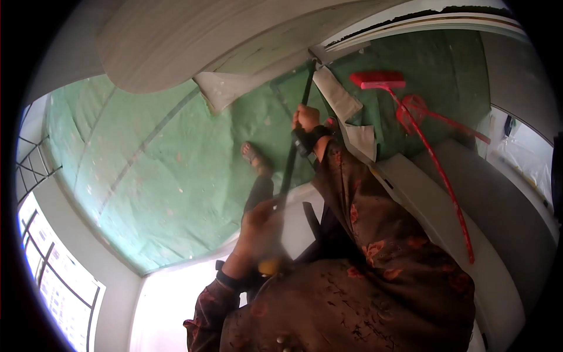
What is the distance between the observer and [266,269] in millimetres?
306

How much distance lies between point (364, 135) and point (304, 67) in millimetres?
516

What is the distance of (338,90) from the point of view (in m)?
0.866

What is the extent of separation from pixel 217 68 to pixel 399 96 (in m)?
1.050

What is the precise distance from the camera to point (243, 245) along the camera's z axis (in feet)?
0.965

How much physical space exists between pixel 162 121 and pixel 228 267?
3.197 ft

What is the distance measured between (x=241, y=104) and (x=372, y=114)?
740mm

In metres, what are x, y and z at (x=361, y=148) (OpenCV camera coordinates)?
(0.425, -0.183, 1.017)

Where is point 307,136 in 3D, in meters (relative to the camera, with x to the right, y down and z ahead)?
(0.040, -0.102, 0.426)

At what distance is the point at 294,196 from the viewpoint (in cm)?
103.4

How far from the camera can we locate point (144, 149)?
0.877 m

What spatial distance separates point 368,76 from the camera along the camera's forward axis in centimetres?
79.1

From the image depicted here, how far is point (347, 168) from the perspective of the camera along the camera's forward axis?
1.113 ft

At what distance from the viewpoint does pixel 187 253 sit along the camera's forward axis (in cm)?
151.1

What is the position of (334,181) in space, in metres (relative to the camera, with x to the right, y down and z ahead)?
(0.086, 0.005, 0.347)

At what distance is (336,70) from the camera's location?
2.636 ft
